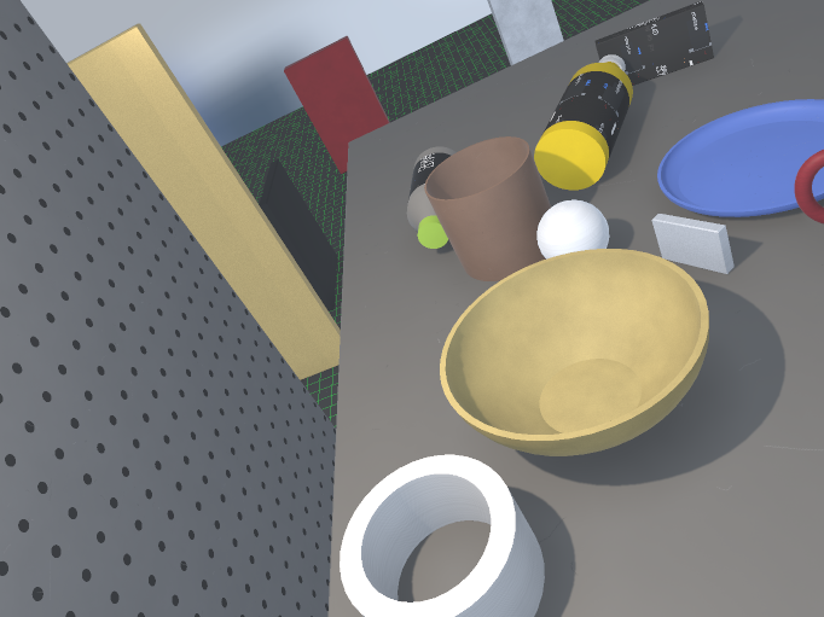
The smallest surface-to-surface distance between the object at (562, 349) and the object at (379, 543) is 14 mm.
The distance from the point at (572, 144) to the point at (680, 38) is 229 mm.
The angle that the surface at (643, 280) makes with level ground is 64 deg.
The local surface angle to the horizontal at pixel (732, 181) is 0 deg.
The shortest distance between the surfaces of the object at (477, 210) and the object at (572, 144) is 37 mm.
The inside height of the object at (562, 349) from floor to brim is 58 mm.
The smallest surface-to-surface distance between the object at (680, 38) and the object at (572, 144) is 7 mm.
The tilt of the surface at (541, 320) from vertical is 42 deg.
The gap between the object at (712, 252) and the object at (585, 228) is 37 mm.
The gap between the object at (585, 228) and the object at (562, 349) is 46 mm.
